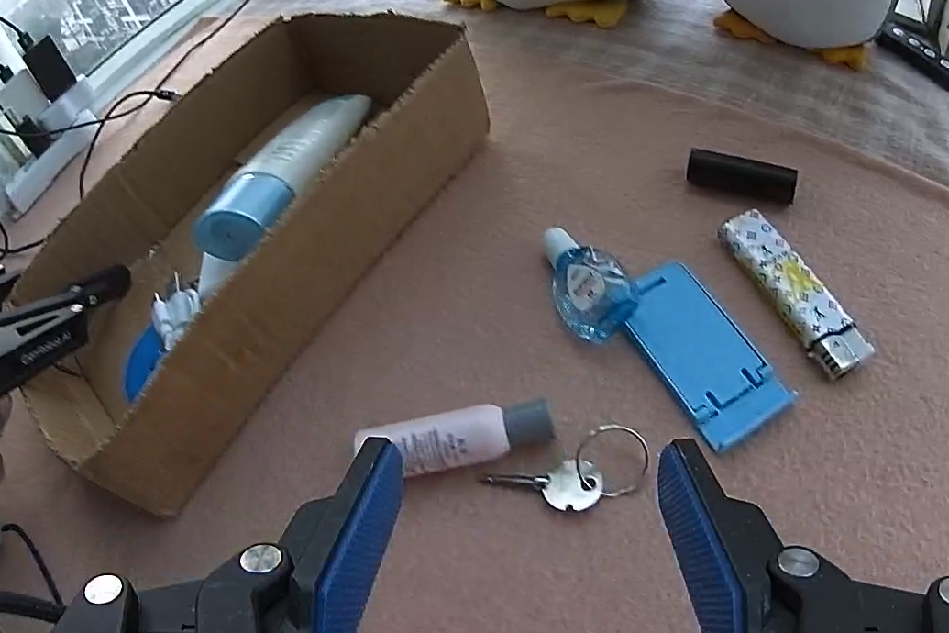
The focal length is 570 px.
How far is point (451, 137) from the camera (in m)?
0.264
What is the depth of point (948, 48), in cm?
28.4
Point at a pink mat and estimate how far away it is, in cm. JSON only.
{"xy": [938, 491], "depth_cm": 16.0}
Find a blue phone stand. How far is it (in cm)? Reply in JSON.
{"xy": [710, 353], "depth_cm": 20.4}
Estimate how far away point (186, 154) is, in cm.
29.7
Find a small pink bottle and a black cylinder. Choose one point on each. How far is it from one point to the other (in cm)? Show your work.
Small pink bottle: at (446, 437), depth ≈ 18.8 cm
Black cylinder: at (741, 176), depth ≈ 24.0 cm
Offset in the image plane ≈ 16.1 cm
Depth offset = 24.0 - 18.8 = 5.2 cm
Distance = √(offset in the image plane² + depth offset²) = √(16.1² + 5.2²) = 16.9 cm
